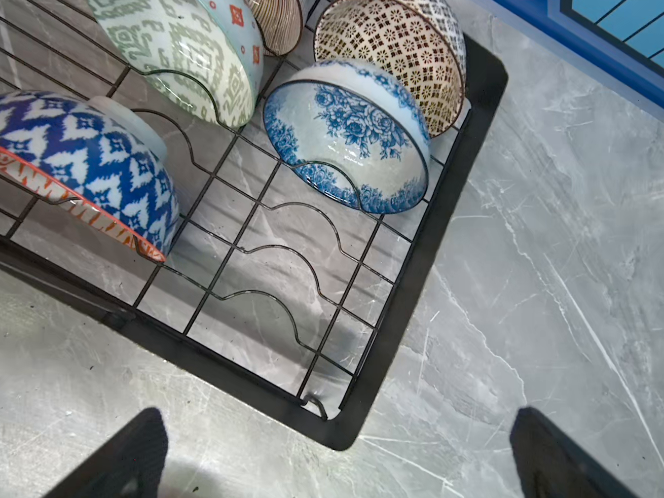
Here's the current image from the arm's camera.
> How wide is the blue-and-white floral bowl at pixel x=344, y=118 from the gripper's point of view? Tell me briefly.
I'd say 10.9 centimetres.
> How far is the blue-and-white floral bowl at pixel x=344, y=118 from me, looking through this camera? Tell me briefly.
26.6 centimetres.
